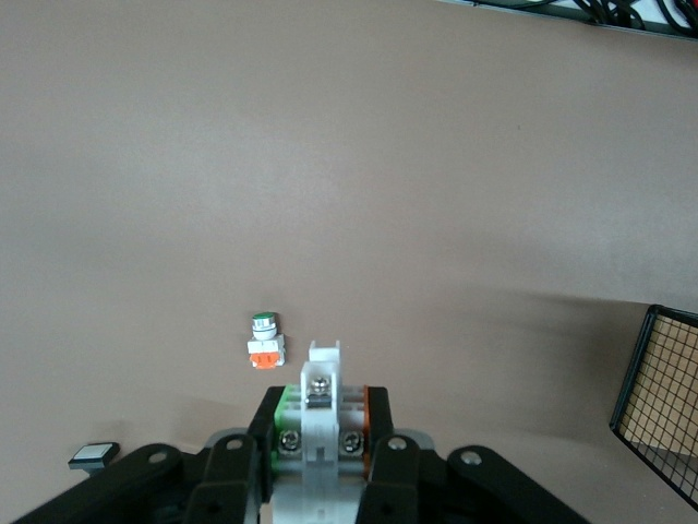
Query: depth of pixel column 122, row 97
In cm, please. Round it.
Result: 50 cm
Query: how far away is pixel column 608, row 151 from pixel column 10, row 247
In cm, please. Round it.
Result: 74 cm
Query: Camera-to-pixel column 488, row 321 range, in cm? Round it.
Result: 50 cm
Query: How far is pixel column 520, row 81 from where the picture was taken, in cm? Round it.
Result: 46 cm
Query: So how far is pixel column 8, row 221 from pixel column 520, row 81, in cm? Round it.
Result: 65 cm
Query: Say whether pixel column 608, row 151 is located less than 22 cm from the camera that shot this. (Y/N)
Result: N
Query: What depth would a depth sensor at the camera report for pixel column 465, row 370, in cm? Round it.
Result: 51 cm
